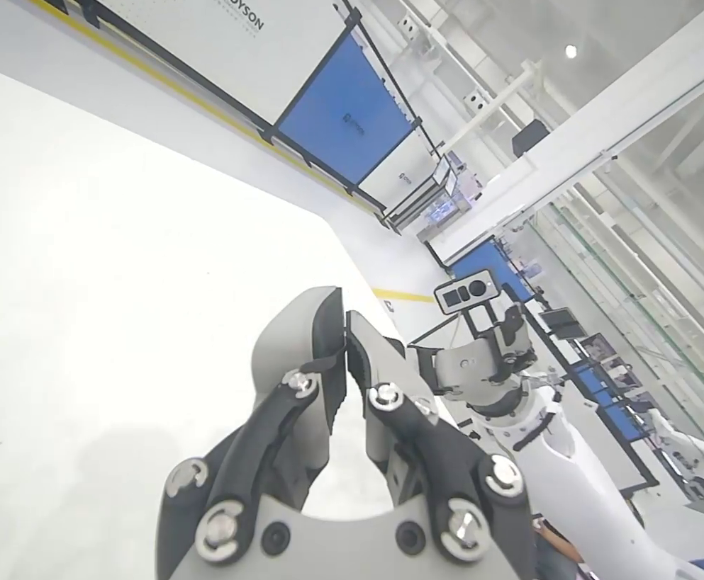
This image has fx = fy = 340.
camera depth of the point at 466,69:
439 cm
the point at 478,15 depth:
437 cm
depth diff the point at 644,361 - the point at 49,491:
381 cm
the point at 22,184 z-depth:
26 cm
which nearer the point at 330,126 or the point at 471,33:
the point at 330,126
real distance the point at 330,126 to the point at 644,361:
456 cm
